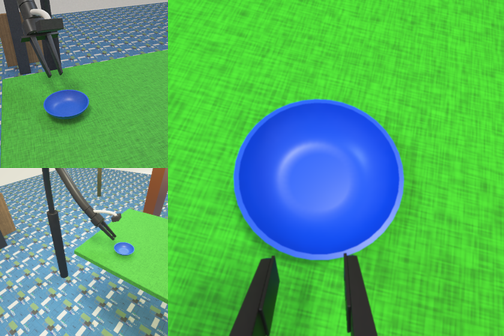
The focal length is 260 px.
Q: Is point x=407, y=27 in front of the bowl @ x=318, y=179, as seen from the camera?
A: no
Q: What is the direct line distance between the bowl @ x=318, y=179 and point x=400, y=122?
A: 8.5 cm
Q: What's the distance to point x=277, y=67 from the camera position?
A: 22.1 cm
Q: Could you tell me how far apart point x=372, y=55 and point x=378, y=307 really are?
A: 20.6 cm
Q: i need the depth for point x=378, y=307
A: 16.3 cm
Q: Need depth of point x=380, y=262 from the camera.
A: 17.3 cm
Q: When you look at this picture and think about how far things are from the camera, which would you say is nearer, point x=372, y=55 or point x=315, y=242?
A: point x=315, y=242
